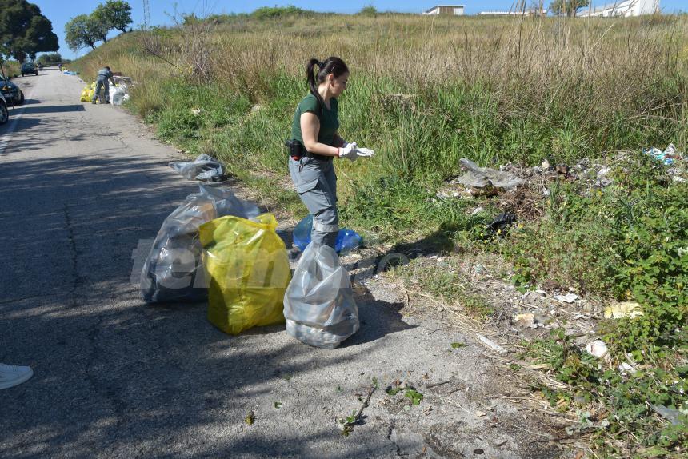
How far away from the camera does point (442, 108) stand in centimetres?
691

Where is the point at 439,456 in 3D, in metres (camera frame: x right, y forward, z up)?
(0.46, 2.59, -1.09)

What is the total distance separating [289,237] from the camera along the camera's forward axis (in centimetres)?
555

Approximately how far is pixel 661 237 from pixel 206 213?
10.6ft

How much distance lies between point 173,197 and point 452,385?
4807 mm

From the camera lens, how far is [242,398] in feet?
9.86

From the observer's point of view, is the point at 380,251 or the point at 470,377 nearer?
the point at 470,377

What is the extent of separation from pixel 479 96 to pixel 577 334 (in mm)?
4036

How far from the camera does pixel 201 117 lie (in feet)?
39.2

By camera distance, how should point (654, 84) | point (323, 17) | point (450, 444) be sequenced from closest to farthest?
point (450, 444), point (654, 84), point (323, 17)

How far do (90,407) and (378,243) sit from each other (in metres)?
2.99

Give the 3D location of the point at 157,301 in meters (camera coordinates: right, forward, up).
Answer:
(-1.37, 3.98, -0.53)

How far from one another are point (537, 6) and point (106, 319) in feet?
20.9

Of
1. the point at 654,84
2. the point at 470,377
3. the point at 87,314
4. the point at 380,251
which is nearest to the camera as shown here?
the point at 470,377

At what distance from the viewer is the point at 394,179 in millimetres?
6316

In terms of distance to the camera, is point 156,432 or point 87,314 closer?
point 156,432

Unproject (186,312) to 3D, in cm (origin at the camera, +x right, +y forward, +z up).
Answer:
(-114, 394, -60)

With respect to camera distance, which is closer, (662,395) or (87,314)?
(662,395)

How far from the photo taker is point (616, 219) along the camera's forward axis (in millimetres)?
4160

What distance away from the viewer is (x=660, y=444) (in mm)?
2555

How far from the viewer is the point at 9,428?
8.89 feet

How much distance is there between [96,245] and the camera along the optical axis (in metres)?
5.22

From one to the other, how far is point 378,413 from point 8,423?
6.22 ft
